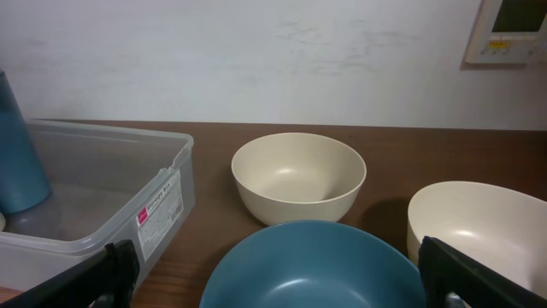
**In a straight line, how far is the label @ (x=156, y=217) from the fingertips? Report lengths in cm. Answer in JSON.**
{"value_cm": 20.7}

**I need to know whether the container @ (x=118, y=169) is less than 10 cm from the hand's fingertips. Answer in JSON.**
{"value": false}

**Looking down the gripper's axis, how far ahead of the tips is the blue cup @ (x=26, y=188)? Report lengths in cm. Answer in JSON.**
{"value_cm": 23.5}

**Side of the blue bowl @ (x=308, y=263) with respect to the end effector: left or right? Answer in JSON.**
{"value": "right"}

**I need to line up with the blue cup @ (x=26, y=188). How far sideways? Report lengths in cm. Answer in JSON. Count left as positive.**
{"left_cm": 32.4}

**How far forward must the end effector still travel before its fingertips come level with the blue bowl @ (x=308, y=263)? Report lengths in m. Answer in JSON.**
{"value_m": 0.125}

